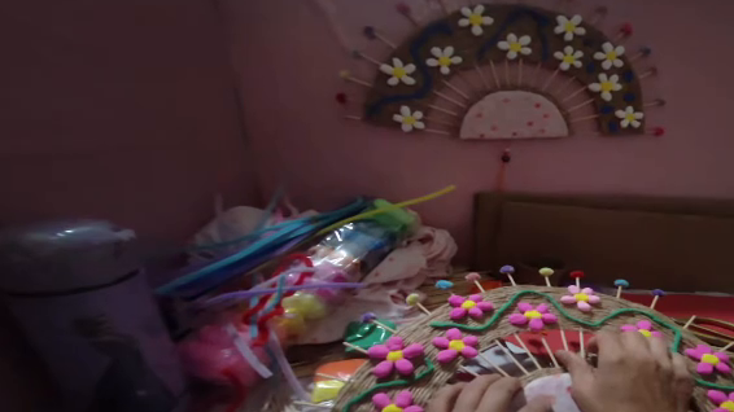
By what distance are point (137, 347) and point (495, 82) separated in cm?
50.1

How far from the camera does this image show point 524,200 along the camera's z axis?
1.913 ft

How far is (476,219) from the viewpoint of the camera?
60.4 cm

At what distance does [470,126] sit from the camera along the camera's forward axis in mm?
547

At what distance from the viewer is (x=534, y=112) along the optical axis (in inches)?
20.41

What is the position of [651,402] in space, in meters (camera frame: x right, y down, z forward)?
(0.191, 0.183, 0.219)

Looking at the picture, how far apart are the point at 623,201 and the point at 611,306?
0.922 ft

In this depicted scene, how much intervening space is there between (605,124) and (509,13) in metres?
0.213

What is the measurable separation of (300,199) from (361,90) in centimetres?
20.8

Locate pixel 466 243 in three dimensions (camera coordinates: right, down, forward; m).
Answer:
(0.152, 0.074, 0.620)

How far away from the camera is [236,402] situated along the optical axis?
0.386 metres

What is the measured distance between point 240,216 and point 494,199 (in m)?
0.319

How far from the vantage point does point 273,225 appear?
529 mm

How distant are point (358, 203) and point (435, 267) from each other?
158 millimetres

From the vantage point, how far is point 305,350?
0.464m

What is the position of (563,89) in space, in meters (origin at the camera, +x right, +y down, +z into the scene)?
(0.252, -0.207, 0.505)

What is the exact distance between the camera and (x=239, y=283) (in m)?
0.453

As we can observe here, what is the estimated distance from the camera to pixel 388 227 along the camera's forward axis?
1.749 ft
